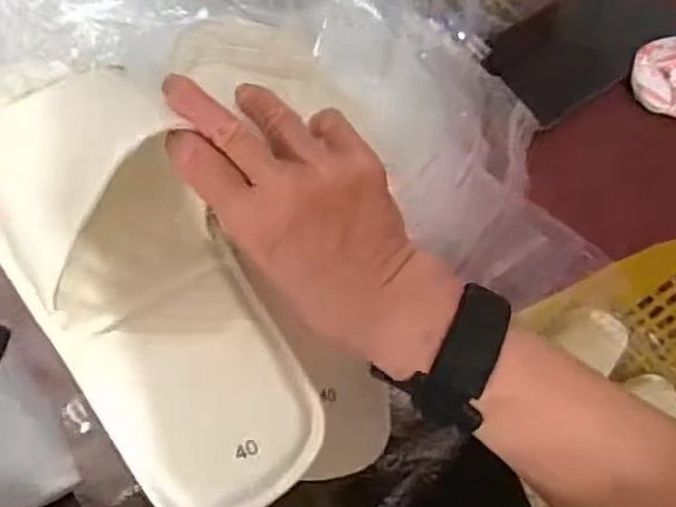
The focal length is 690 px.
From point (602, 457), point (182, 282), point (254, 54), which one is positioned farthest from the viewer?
point (254, 54)

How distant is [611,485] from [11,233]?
11.46 inches

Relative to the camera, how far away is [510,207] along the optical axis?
370 mm

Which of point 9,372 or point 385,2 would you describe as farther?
point 385,2

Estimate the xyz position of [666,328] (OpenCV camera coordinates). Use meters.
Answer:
(0.542, 0.124, 1.164)

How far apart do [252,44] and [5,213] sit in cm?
19.5

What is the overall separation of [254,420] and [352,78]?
233mm

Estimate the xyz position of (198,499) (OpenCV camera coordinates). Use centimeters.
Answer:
(-6.1, 10.7, 29.6)

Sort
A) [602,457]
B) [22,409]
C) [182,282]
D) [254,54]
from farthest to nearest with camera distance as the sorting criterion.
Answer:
1. [254,54]
2. [22,409]
3. [182,282]
4. [602,457]

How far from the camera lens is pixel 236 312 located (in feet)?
1.083

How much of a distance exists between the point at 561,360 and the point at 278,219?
0.145 meters

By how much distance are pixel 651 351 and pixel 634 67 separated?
85.6cm

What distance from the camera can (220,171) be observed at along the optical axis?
0.298 metres

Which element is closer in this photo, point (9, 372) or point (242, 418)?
point (242, 418)

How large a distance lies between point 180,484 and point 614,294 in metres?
1.029

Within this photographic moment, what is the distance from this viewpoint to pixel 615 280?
1.155 metres

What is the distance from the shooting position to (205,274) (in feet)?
1.117

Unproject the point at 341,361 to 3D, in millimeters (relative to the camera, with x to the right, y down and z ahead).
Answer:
(2, 61, 385)

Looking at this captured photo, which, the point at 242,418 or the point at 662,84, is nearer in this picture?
the point at 242,418

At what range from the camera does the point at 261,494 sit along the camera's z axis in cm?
30.1

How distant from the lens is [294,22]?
0.461 m

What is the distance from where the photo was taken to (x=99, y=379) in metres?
0.309

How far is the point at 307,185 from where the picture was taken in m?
0.290
